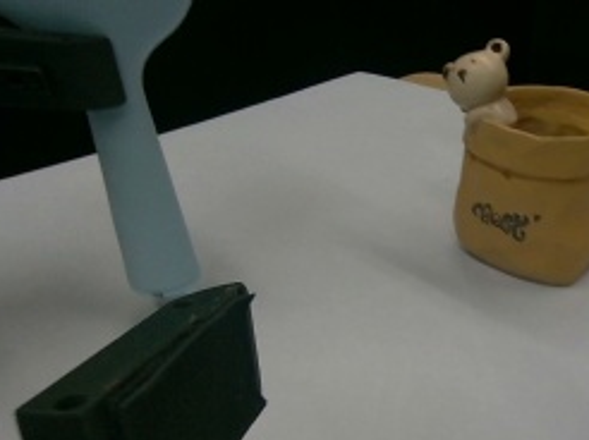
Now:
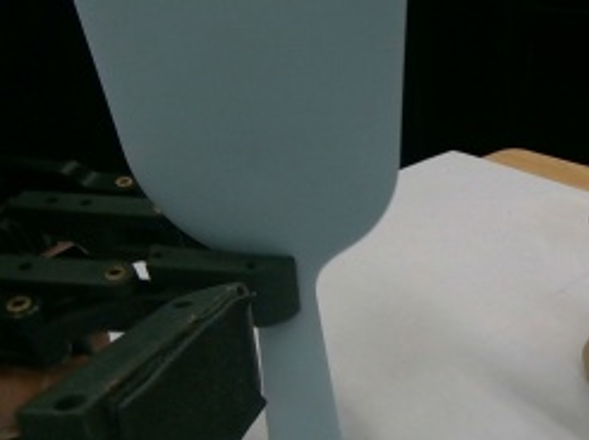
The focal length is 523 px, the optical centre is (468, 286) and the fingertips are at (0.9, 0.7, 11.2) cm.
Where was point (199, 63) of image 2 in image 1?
out of view
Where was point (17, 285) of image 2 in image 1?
out of view
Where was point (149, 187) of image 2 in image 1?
out of view
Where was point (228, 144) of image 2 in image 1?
out of view
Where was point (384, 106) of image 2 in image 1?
out of view
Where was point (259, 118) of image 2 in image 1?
out of view
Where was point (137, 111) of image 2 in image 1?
out of view
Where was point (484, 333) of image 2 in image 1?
[367, 216]
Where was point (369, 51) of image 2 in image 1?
out of view
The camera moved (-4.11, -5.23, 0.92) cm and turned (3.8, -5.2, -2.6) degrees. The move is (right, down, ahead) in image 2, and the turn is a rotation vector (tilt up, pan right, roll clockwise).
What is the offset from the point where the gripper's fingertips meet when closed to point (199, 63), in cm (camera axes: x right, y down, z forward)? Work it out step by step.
In image 1: out of view, so can't triangulate
Estimated depth ≈ 11.9 cm
Right of the camera = (x − centre x) × depth ÷ focal length = (199 − 468) × 11.9 ÷ 523 = -6.1 cm
Down from the camera = (y − centre y) × depth ÷ focal length = (63 − 286) × 11.9 ÷ 523 = -5.1 cm
From the fingertips = (right, down, depth) − fingertips = (-6.1, -5.1, 11.9) − (0.9, 0.7, 11.2) = (-7.0, -5.8, 0.7) cm
Between the fingers? no
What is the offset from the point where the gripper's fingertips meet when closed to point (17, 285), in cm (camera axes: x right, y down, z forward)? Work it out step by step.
In image 1: out of view, so can't triangulate
Estimated depth ≈ 13.5 cm
Right of the camera ≈ -11.8 cm
Down from the camera ≈ 0.0 cm
From the fingertips = (right, down, depth) − fingertips = (-11.8, 0.0, 13.5) − (0.9, 0.7, 11.2) = (-12.7, -0.7, 2.3) cm
Between the fingers? no
